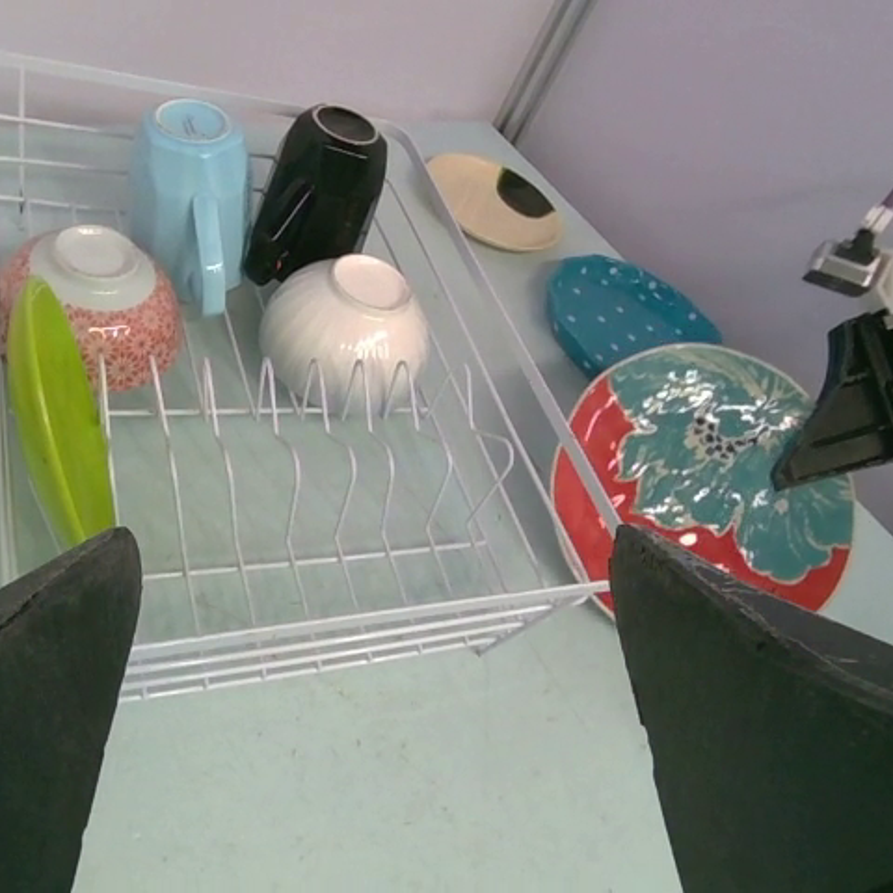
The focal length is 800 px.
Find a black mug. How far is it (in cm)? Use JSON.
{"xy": [319, 186], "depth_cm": 53.4}
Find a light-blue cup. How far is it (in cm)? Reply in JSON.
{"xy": [196, 194], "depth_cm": 48.8}
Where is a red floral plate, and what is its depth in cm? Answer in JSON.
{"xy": [635, 493], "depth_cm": 55.5}
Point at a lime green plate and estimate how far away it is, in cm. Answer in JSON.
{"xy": [56, 413], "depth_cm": 32.3}
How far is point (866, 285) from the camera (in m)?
0.541
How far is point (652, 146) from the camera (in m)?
0.859
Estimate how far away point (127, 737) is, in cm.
37.9
